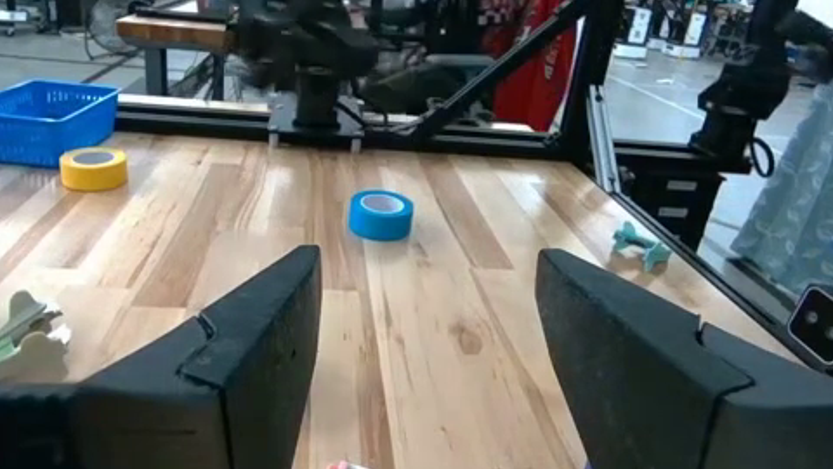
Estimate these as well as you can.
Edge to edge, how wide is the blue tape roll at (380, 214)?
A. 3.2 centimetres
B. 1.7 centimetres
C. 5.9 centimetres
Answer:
C
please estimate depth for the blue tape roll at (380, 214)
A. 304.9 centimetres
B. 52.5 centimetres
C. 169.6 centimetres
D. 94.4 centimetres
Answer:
B
